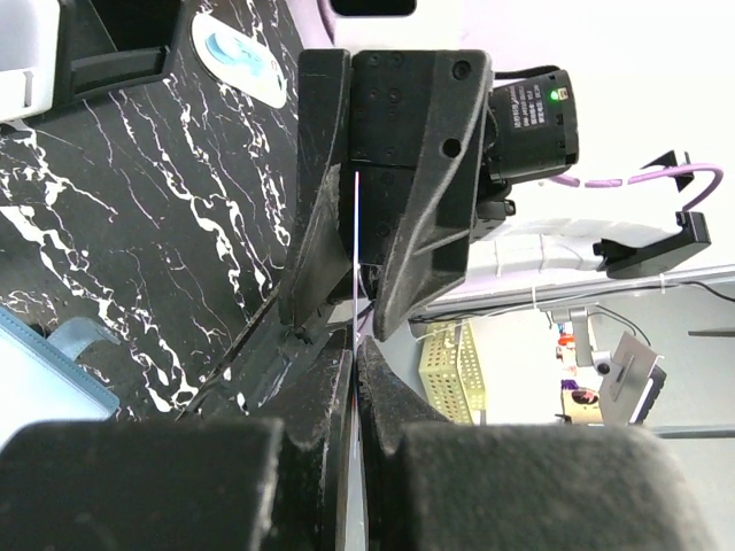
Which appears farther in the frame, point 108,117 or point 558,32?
point 558,32

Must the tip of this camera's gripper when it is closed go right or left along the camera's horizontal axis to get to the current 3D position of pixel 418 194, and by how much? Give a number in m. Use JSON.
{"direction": "right", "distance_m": 0.024}

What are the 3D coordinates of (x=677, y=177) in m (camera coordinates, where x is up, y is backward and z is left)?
(0.092, -0.401, -0.287)

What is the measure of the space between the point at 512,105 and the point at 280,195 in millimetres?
353

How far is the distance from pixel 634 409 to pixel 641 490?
0.869 m

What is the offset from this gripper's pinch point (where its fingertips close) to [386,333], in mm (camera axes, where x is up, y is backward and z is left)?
(0, -7, -11)

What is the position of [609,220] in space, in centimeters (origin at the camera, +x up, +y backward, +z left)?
(4.9, -37.8, -21.2)

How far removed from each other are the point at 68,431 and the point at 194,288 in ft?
1.266

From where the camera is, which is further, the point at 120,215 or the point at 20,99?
the point at 120,215

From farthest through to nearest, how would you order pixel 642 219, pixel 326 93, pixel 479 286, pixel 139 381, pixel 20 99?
1. pixel 479 286
2. pixel 642 219
3. pixel 139 381
4. pixel 20 99
5. pixel 326 93

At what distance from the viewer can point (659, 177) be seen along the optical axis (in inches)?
15.51

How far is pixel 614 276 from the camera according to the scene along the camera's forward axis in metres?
0.472

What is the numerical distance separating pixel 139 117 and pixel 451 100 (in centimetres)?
30.2

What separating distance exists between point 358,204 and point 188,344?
0.240 metres

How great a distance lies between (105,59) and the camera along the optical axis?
30.0 cm

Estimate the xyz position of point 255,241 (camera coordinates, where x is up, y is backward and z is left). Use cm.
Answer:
(4.1, -49.3, 11.4)

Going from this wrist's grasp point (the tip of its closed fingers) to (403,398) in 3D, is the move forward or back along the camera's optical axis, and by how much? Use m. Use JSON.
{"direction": "back", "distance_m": 0.059}

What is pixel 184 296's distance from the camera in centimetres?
38.7

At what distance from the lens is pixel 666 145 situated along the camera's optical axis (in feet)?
2.190

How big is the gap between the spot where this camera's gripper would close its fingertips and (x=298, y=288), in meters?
0.029

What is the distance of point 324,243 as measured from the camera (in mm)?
185

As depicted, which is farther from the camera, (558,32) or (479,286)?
(479,286)

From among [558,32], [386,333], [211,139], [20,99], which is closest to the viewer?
[386,333]

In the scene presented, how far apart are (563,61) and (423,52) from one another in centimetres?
56.8

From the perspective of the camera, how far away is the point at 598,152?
27.36 inches

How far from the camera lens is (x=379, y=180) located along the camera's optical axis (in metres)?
0.213

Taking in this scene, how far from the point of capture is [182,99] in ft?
1.392
